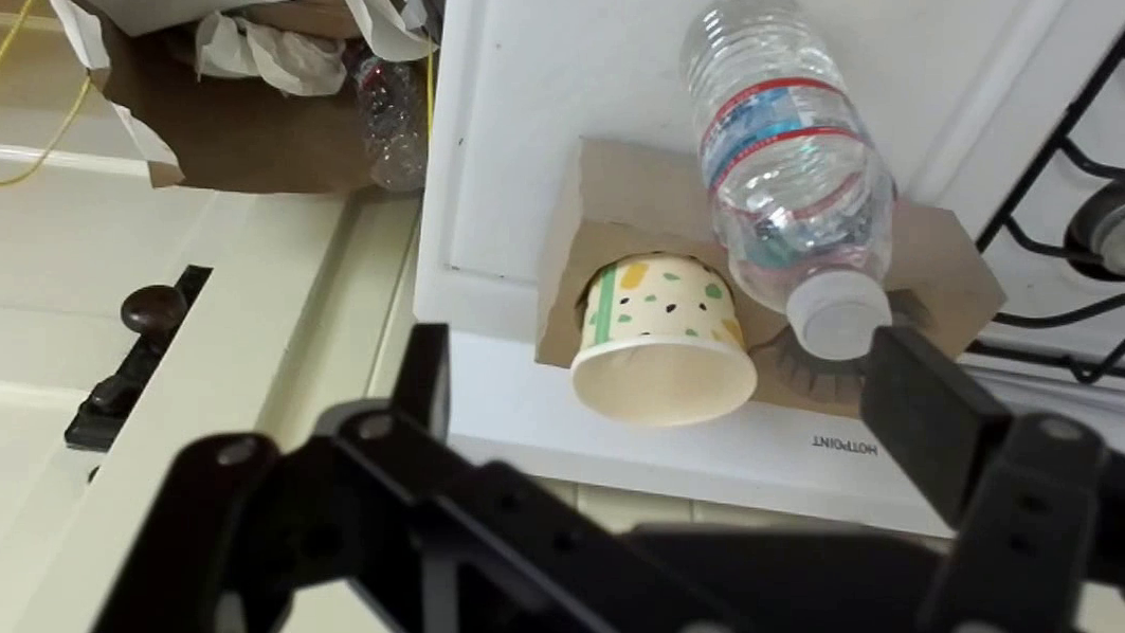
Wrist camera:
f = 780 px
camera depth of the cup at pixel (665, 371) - 413 millimetres
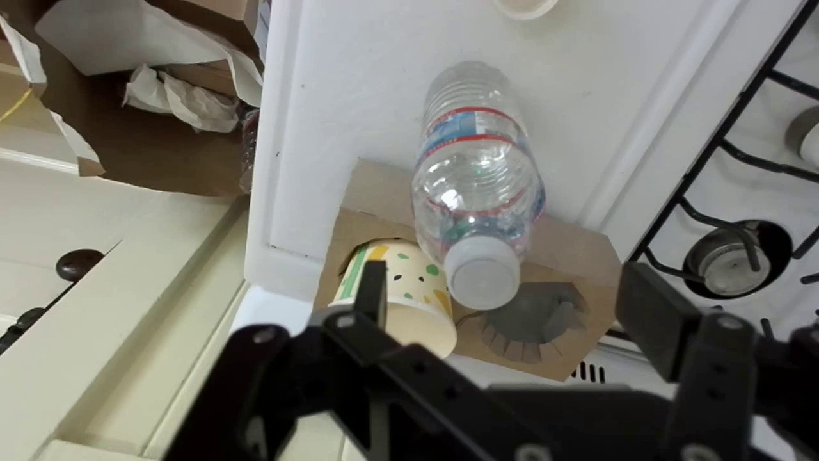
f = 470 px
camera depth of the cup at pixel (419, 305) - 283 millimetres
